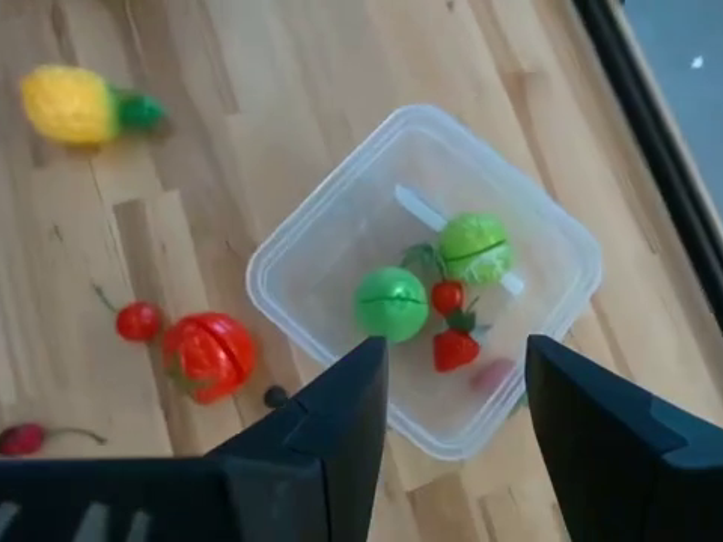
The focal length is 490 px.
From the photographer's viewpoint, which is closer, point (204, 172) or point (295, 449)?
point (295, 449)

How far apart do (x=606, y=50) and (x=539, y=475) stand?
14.12 inches

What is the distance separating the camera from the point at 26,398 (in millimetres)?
327

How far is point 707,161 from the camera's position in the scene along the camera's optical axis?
1343 millimetres

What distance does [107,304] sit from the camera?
342 mm

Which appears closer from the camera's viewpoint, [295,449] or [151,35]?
[295,449]

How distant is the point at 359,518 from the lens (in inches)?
3.02

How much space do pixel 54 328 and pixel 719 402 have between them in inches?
18.82

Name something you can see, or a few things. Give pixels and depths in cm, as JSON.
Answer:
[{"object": "small red berry", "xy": [454, 350], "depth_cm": 32.6}]

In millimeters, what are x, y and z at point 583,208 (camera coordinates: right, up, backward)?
(180, 51, -378)

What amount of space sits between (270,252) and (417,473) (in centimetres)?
17.7

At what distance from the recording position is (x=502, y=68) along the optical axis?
0.40 m

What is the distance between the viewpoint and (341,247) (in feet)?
1.18

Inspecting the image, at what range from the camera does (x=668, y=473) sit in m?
0.05

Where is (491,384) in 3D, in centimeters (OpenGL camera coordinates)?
(9.4, -8.2, -34.2)

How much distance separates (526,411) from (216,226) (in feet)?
0.84

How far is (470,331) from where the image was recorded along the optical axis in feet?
1.14

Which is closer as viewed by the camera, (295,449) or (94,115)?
(295,449)
